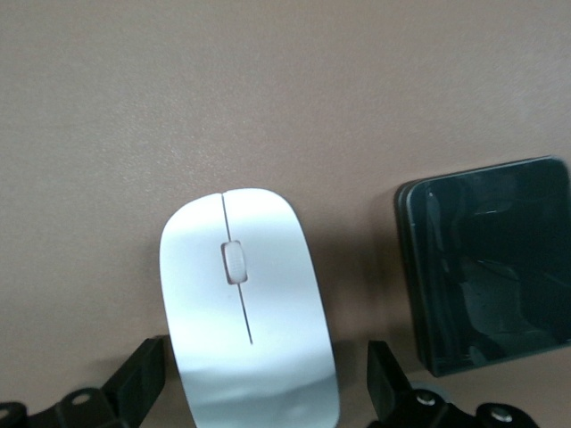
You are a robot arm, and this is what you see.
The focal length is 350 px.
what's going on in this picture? a white computer mouse and a glossy black object are lying on a plain brown surface, with two black gripper fingers poking in at the bottom.
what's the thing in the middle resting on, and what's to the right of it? the white mouse is on a brown surface, with a shiny black object to its right.
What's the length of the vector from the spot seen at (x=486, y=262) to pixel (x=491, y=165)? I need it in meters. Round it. ~0.05 m
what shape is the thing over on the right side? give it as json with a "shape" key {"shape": "rectangle with rounded corners"}
